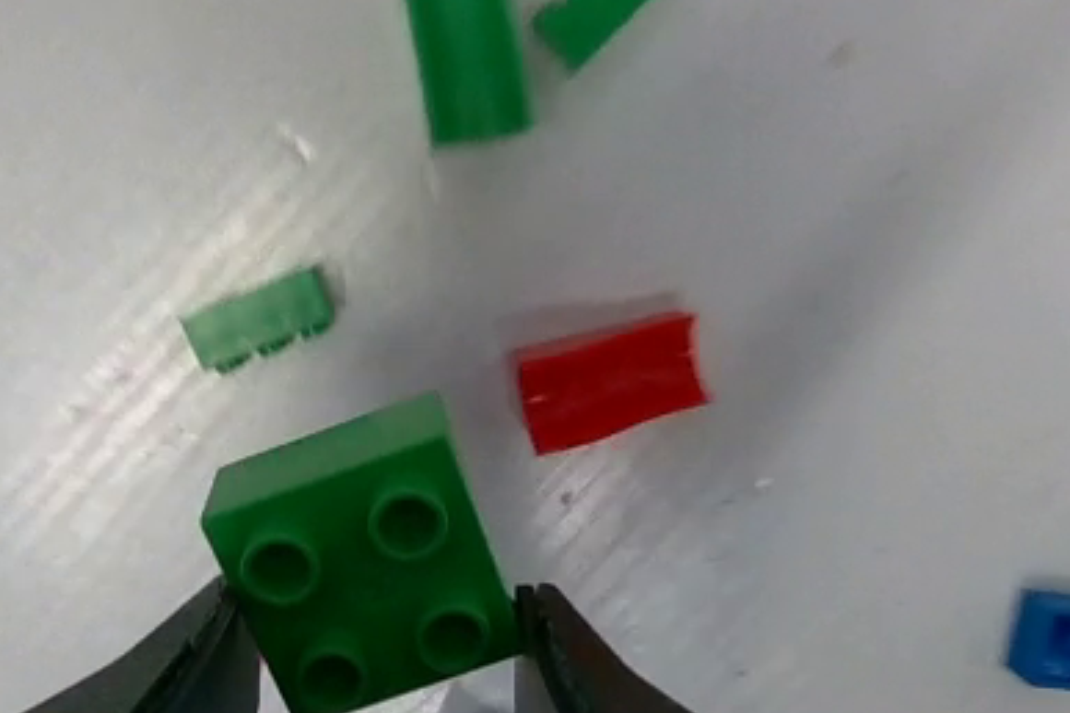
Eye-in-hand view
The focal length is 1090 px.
Along the camera's left-right direction, which way would the blue brick at (1063,634) have to move to get closer to the green brick at (344,534): left or right? -> left
Suppose wrapping paper unrolled sideways across the frame reached the green brick at (344,534) first and the blue brick at (1063,634) second. Which edge, left or right, did it start at? -> left
